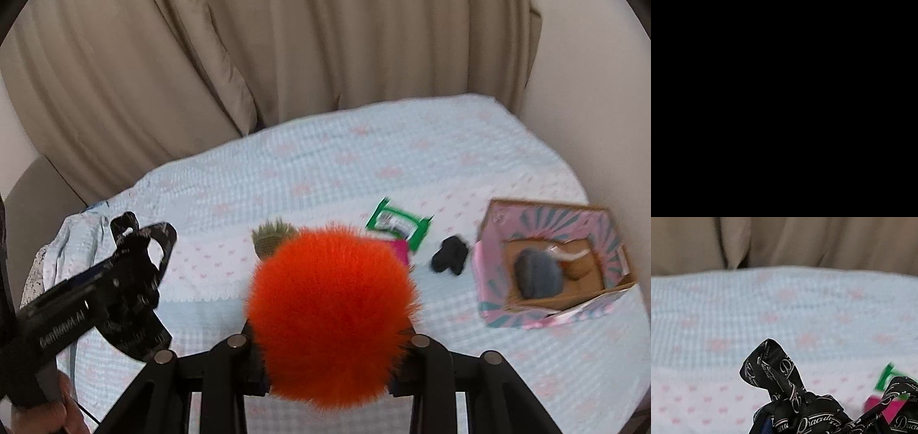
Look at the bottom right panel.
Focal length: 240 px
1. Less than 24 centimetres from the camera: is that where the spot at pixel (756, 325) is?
No.
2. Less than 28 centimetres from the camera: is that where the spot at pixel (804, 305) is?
No.
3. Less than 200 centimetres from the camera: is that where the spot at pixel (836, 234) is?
Yes.
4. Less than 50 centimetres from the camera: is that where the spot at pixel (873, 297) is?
No.
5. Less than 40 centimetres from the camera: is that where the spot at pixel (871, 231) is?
No.
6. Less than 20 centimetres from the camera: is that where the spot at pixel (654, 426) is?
No.
